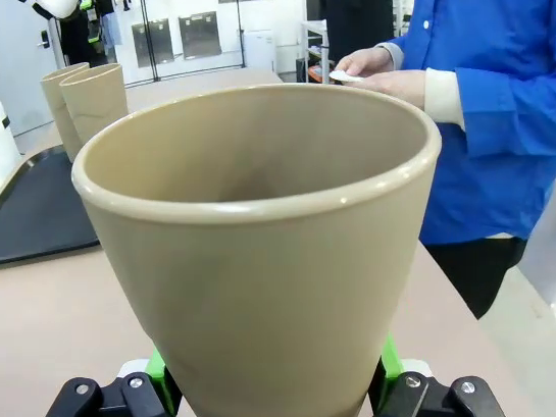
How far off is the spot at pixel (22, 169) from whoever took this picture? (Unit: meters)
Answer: 0.556 m.
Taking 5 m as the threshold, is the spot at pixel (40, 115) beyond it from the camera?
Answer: No.
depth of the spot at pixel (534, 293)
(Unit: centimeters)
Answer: 133.7 cm.
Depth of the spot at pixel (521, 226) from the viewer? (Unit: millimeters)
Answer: 490 mm.
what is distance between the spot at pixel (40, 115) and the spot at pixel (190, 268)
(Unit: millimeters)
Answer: 4588 mm.
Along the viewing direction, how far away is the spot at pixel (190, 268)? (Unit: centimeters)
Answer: 5.9 cm.
